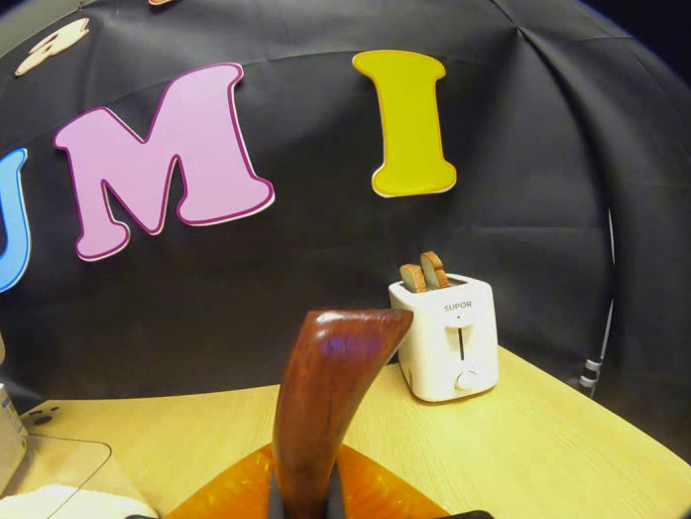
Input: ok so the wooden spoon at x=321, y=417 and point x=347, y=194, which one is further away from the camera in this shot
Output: Farther: point x=347, y=194
